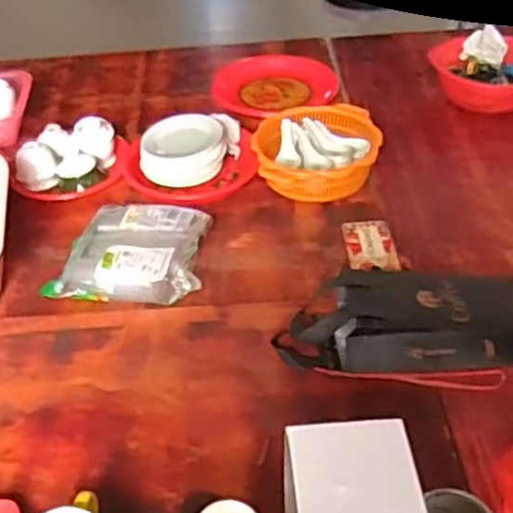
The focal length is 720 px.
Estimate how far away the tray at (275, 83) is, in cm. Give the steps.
Opposite edges: (211, 97), (333, 70)
Actual size: about 26.6 cm
Size in the image = sqrt((333 - 211)^2 + (97 - 70)^2) = 125 px
Distance = focal length * actual size / size in the image = 720 * 26.6 / 125 = 153.2 cm
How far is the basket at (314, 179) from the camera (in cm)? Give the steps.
Opposite edges: (250, 143), (382, 143)
Actual size: about 23.5 cm
Size in the image = 382 - 250 = 132 px
Distance = focal length * actual size / size in the image = 720 * 23.5 / 132 = 128.2 cm
